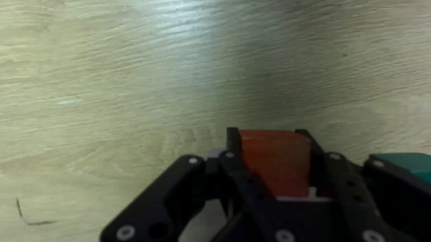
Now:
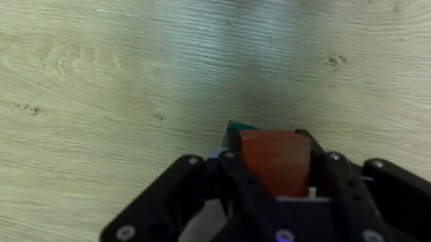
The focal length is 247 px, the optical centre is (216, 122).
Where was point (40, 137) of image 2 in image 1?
hidden
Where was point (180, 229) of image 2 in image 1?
on the gripper
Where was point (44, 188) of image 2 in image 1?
out of view
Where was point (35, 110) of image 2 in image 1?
hidden
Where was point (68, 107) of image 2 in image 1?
hidden
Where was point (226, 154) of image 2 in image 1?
on the gripper
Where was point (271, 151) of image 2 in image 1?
moved
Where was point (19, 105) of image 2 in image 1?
hidden
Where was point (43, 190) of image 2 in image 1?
out of view
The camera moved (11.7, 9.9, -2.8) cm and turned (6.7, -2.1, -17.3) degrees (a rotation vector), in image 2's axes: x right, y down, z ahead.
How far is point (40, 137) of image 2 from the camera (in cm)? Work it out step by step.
Match in image 1: hidden, so can't triangulate
Depth ~ 24.9 cm
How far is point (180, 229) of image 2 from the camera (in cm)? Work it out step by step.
Match in image 1: it moves with the camera, so can't triangulate
Depth ~ 10.5 cm
